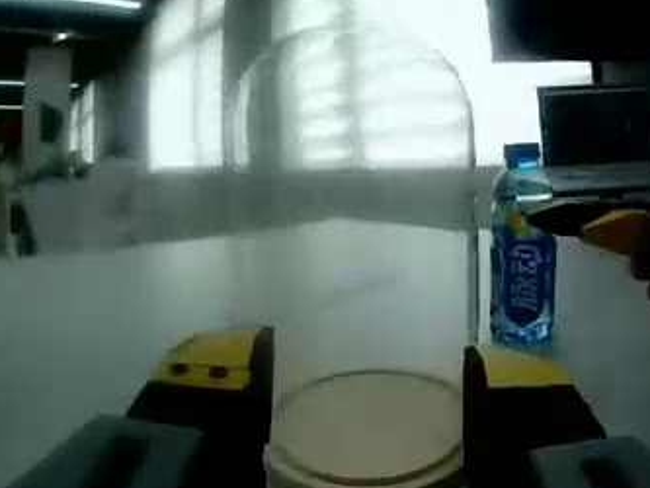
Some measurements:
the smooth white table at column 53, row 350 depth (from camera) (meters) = 0.41
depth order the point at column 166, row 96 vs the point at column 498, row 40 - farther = point at column 166, row 96
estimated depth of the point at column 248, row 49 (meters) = 2.49
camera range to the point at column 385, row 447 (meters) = 0.25
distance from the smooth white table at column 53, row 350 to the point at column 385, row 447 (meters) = 0.39
